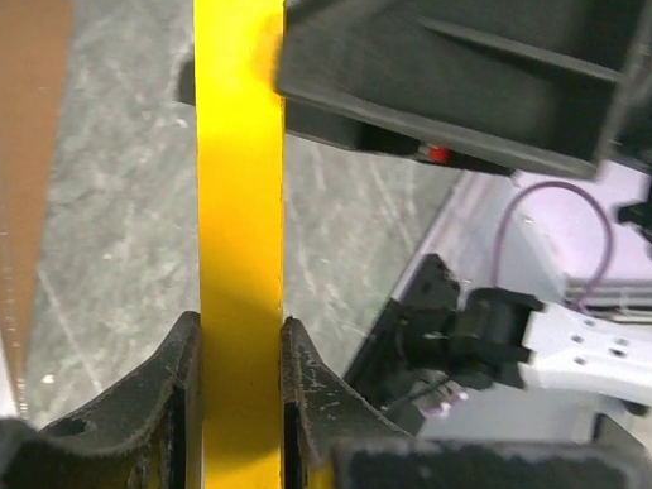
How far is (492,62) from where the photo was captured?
0.439ft

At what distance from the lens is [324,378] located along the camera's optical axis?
0.099 meters

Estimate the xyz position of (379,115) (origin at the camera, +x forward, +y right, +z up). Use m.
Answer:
(0.124, 0.012, 0.029)

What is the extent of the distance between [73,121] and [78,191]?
52mm

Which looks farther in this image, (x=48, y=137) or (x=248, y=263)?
(x=48, y=137)

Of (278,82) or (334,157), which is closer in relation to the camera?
(278,82)

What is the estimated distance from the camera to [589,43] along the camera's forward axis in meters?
0.140

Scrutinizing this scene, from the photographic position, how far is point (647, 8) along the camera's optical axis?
0.132 meters

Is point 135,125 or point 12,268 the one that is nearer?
point 12,268

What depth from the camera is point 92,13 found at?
408 millimetres

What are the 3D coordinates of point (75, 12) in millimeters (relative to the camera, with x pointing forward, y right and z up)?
(399, -190, 176)

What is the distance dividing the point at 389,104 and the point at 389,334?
472 mm

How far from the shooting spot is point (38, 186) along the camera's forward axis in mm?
368

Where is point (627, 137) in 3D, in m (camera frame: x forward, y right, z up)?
(0.218, 0.113, 0.040)

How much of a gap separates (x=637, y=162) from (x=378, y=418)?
20.5cm

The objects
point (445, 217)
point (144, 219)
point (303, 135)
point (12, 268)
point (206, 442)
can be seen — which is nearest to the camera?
point (206, 442)

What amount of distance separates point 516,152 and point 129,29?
0.387 m

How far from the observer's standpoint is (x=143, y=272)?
41.7 cm

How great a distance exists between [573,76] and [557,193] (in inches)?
25.77

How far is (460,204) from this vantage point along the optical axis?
689mm

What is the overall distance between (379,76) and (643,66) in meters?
0.119

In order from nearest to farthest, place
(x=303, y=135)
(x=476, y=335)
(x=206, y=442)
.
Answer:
(x=206, y=442)
(x=303, y=135)
(x=476, y=335)

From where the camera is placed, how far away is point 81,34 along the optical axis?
401 millimetres
